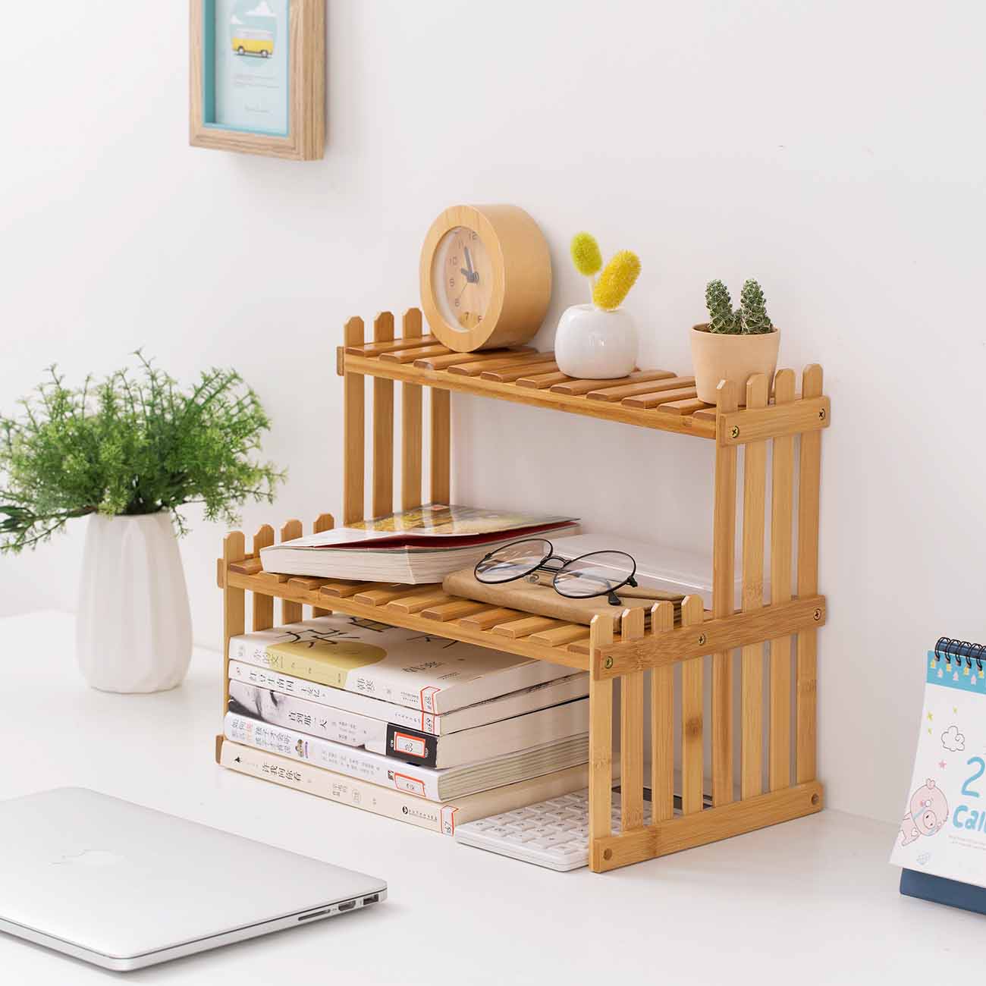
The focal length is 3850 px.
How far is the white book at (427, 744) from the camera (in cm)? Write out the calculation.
Opposite edges: (236, 710), (588, 728)
Physical size: about 29.4 cm
Size in the image = sqrt((588 - 236)^2 + (728 - 710)^2) = 352 px
Distance = focal length * physical size / size in the image = 3850 * 29.4 / 352 = 321.6 cm
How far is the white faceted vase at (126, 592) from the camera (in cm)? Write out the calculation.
Opposite edges: (134, 515), (133, 694)
Physical size: about 16.3 cm
Size in the image = sqrt((134 - 133)^2 + (694 - 515)^2) = 179 px
Distance = focal length * physical size / size in the image = 3850 * 16.3 / 179 = 350.6 cm
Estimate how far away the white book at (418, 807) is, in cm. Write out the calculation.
Opposite edges: (216, 760), (585, 788)
Physical size: about 30.9 cm
Size in the image = sqrt((585 - 216)^2 + (788 - 760)^2) = 370 px
Distance = focal length * physical size / size in the image = 3850 * 30.9 / 370 = 321.5 cm
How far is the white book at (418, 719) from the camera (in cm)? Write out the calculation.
Opposite edges: (231, 679), (588, 690)
Physical size: about 29.8 cm
Size in the image = sqrt((588 - 231)^2 + (690 - 679)^2) = 357 px
Distance = focal length * physical size / size in the image = 3850 * 29.8 / 357 = 321.4 cm
